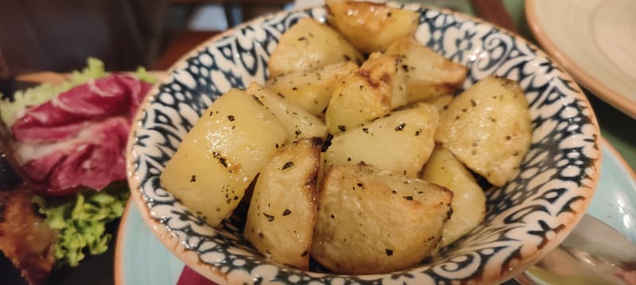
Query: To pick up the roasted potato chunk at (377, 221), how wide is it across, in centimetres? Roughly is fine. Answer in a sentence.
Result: The roasted potato chunk at (377, 221) is approximately 5 centimetres in width.
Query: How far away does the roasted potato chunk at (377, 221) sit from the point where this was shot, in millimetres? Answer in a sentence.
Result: Along the camera's viewing axis, the roasted potato chunk at (377, 221) is 210 millimetres out.
